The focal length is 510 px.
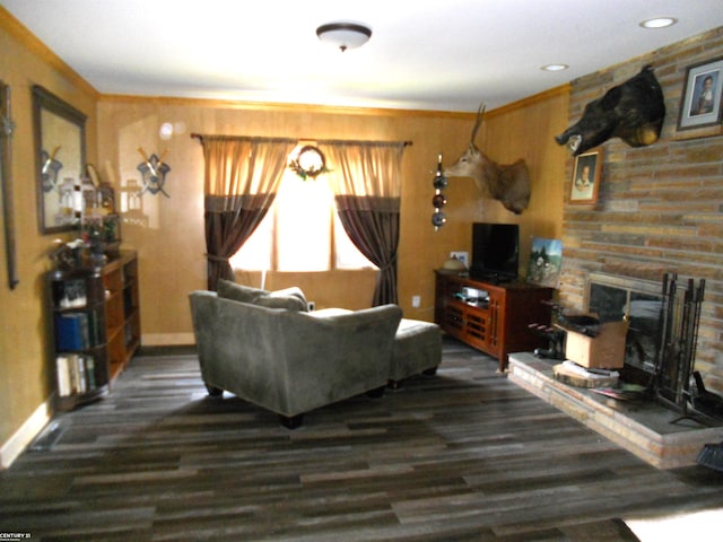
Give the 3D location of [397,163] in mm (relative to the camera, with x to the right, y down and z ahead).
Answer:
(383, -1163, 5547)

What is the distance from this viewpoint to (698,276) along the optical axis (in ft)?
10.5

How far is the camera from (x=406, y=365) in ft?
13.4

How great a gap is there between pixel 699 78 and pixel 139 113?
465 centimetres

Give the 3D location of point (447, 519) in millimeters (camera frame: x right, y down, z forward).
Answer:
(403, 1161, 2398)

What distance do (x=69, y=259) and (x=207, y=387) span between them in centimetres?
136

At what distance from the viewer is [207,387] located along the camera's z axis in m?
3.94

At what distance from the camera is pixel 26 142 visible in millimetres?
3188

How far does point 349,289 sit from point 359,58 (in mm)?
2657

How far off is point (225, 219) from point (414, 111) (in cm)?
231

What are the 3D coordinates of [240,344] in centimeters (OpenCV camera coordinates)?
(-81, 50, 345)

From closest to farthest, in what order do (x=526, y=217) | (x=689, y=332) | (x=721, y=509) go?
1. (x=721, y=509)
2. (x=689, y=332)
3. (x=526, y=217)

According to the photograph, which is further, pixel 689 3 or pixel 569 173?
pixel 569 173

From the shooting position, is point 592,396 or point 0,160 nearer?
point 0,160

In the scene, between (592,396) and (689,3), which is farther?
(592,396)

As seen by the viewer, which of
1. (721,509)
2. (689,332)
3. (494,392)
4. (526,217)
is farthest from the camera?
(526,217)

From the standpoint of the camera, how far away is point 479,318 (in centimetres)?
488

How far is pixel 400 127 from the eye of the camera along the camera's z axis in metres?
5.61

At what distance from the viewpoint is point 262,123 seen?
5.27 metres

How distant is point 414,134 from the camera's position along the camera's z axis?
5641mm

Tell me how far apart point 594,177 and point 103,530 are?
3.90 m

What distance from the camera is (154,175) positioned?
5086 millimetres

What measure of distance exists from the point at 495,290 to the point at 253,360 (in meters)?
2.27
